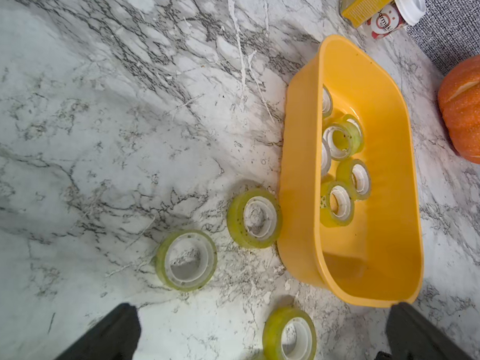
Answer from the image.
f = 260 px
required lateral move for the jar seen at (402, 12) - right
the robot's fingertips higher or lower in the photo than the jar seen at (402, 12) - lower
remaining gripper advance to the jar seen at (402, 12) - 0.380 metres
